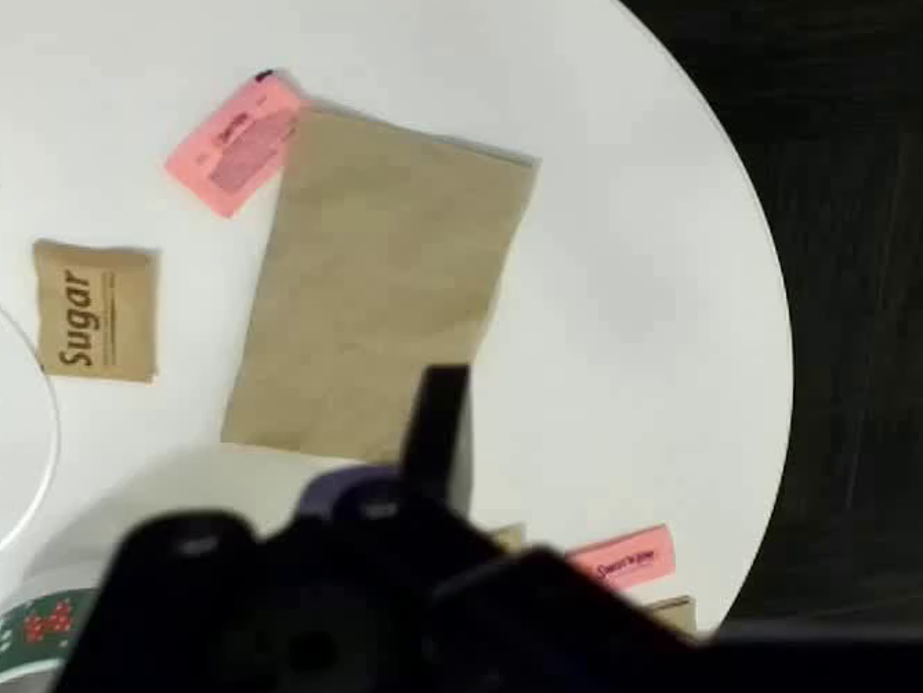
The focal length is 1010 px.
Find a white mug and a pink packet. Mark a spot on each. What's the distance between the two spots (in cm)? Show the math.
White mug: pixel (20, 638), depth ≈ 41.8 cm
Pink packet: pixel (236, 148), depth ≈ 42.6 cm
Difference across the image ≈ 22.1 cm
Depth difference = 42.6 - 41.8 = 0.8 cm
Distance = √(difference across the image² + depth difference²) = √(22.1² + 0.8²) = 22.1 cm
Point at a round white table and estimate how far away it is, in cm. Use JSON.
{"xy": [655, 246], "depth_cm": 49.2}
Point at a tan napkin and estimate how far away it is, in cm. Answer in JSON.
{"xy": [376, 274], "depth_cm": 46.0}
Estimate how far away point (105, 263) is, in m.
0.433
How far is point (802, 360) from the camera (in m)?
1.447
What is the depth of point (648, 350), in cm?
51.3
